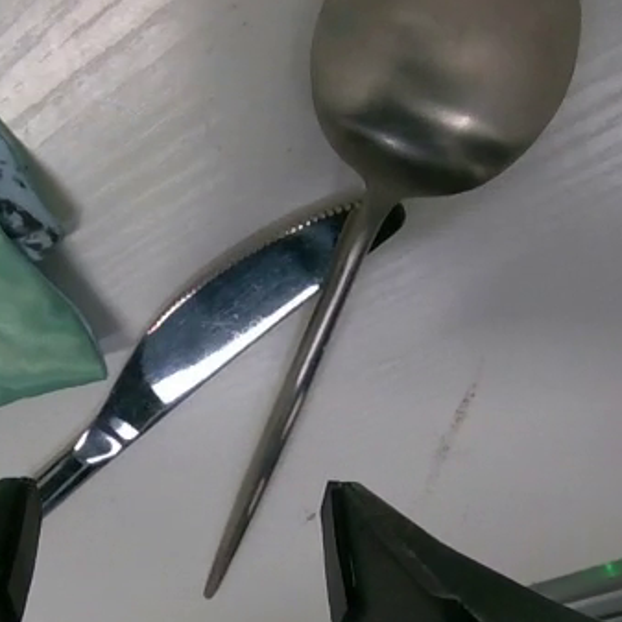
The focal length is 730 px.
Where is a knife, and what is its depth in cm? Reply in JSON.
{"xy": [270, 275], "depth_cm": 17.8}
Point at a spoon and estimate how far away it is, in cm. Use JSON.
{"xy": [442, 67], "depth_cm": 13.8}
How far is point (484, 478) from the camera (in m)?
0.210
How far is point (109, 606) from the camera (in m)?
0.275
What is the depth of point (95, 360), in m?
0.193
